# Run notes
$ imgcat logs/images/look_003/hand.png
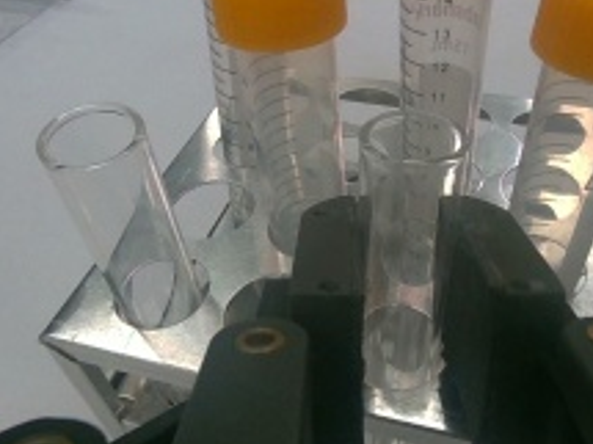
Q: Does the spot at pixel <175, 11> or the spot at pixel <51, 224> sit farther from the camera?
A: Farther: the spot at pixel <175, 11>
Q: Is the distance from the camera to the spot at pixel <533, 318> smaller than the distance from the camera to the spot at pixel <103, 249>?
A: Yes
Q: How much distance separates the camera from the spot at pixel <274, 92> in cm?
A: About 10.1 centimetres from the camera.
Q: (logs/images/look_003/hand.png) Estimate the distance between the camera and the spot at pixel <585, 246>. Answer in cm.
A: I'd estimate 9.8 centimetres.
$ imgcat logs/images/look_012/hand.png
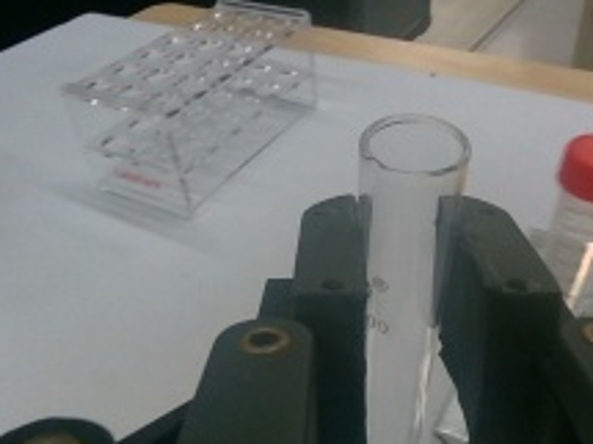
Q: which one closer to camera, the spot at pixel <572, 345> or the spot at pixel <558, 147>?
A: The spot at pixel <572, 345> is the nearer one.
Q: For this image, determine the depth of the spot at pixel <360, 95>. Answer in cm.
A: About 48.5 centimetres.
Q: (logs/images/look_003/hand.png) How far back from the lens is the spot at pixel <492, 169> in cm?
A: The depth is 12.7 centimetres.
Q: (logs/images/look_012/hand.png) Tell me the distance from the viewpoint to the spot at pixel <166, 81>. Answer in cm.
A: Somewhere near 37.2 centimetres.
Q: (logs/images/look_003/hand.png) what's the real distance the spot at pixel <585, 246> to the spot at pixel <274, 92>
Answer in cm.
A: Straight line: 5.9 centimetres.
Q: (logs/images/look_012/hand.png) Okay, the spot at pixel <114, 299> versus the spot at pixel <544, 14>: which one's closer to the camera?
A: Looks like the spot at pixel <114, 299>.
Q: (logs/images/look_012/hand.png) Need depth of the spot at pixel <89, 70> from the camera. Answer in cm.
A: 56.8 centimetres.
